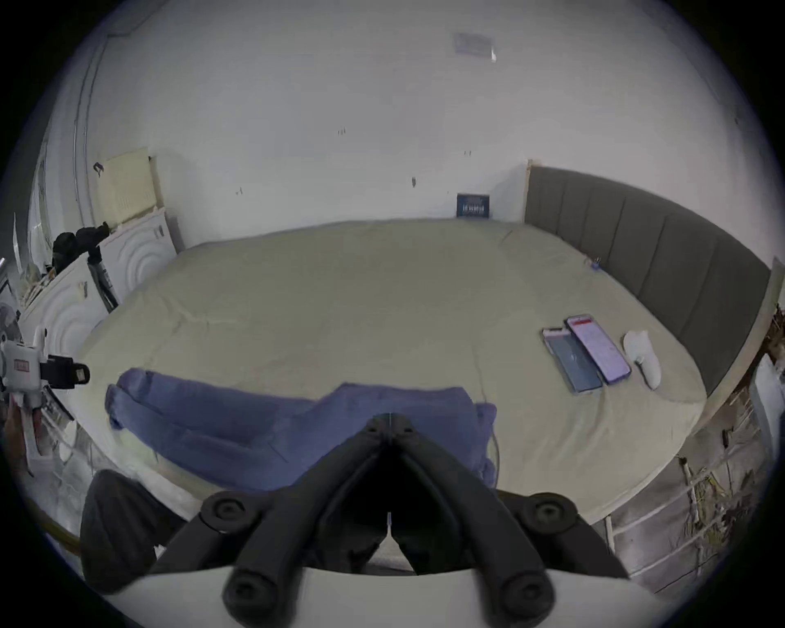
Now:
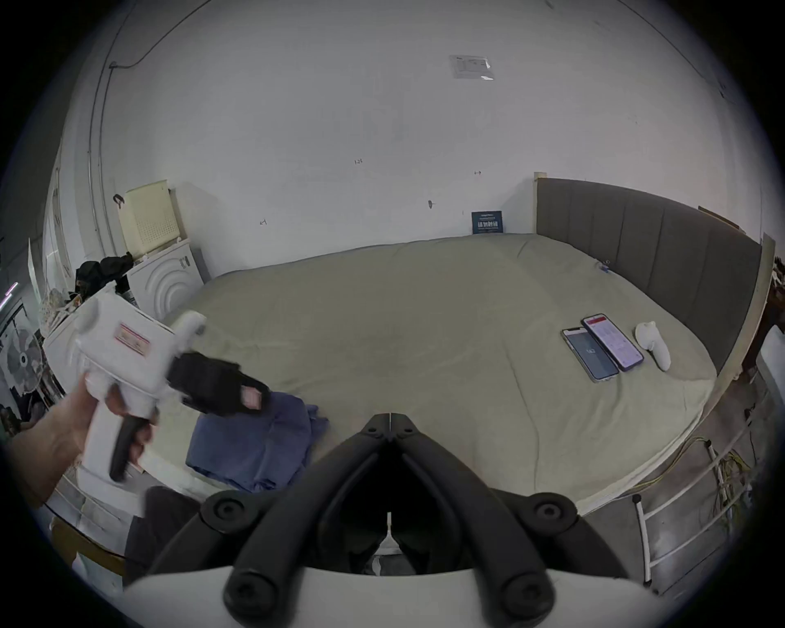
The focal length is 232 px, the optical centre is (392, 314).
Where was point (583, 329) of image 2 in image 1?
[565, 330]
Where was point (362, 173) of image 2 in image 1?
[345, 145]
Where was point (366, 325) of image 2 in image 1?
[322, 306]
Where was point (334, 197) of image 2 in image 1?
[313, 169]
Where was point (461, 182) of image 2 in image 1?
[449, 163]
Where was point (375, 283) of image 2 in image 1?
[342, 260]
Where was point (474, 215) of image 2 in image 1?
[459, 197]
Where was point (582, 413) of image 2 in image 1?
[556, 431]
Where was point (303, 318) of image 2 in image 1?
[259, 295]
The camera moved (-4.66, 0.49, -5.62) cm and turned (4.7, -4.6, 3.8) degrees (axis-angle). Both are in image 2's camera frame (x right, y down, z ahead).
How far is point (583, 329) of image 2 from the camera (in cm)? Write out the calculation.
In image 1: (565, 330)
Lens distortion: too large to triangulate
Estimated depth ≈ 39.1 cm
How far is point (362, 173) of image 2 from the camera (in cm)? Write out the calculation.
In image 1: (345, 145)
Lens distortion: too large to triangulate
Estimated depth ≈ 105.9 cm
